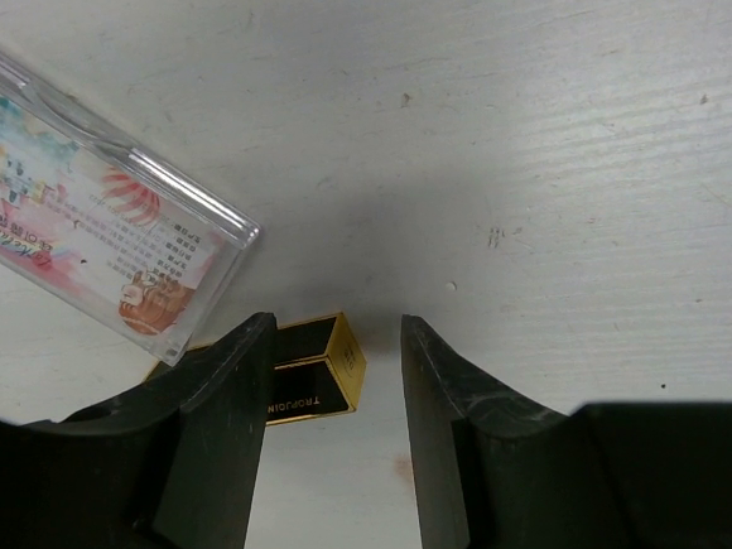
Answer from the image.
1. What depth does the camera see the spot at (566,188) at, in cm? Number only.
13.0
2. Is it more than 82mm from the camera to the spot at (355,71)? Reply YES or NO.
YES.
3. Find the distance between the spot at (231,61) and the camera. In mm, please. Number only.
126
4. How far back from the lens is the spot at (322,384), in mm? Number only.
146
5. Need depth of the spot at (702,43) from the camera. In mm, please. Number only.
110
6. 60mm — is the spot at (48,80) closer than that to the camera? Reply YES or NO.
NO.
